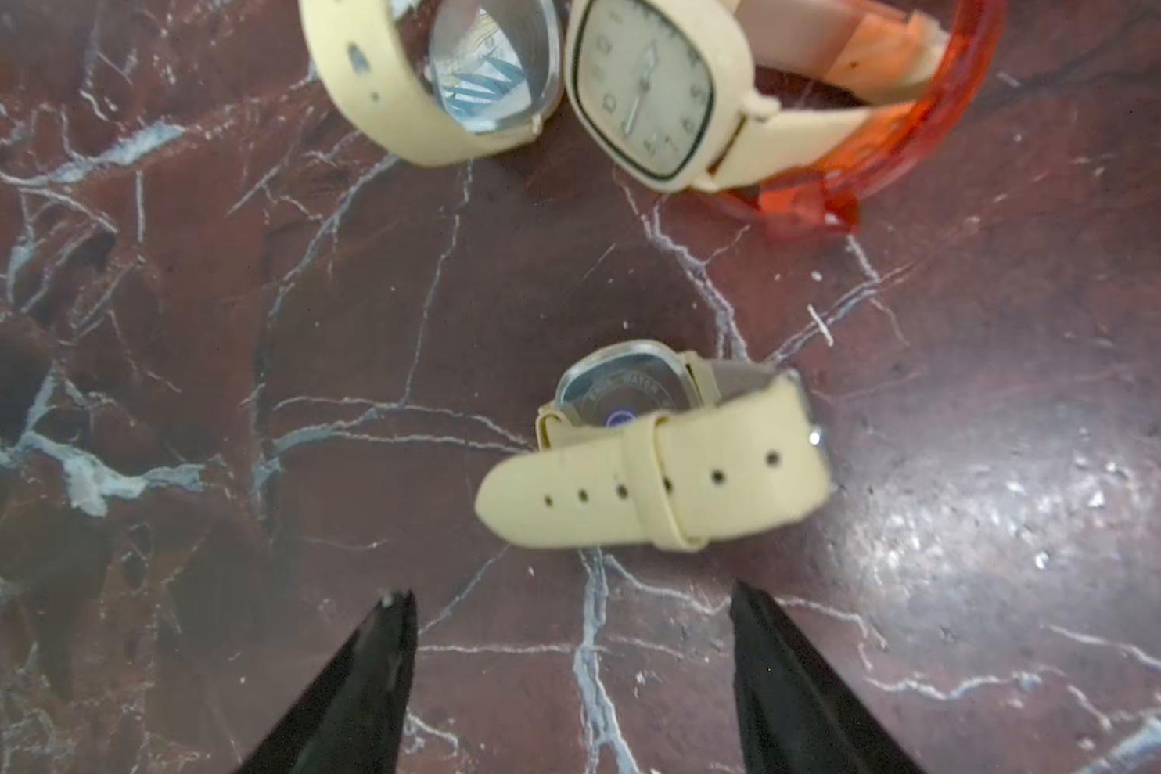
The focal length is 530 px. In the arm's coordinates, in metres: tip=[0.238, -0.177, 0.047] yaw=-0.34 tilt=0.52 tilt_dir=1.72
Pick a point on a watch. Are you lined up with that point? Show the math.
Watch: at (652, 473)
Spot straight below the gripper: (611, 526)
Gap right in the image ≈ 0.017 m
Gap up in the image ≈ 0.031 m
Image right, in the arm's axes = (cos(yaw), sin(yaw)) = (cos(-0.34), sin(-0.34)) = (0.943, -0.333)
Image up, in the arm's axes = (-sin(yaw), cos(yaw)) = (0.333, 0.943)
Move = gap right * image right + gap up * image up = 0.017 * (0.943, -0.333) + 0.031 * (0.333, 0.943) = (0.026, 0.024) m
Target = tip + move = (0.238, -0.177) + (0.026, 0.024) = (0.264, -0.153) m
Length of the move = sqrt(0.026^2 + 0.024^2) = 0.035 m
Lined up (within 0.02 m)? 0.035 >= 0.02, so no
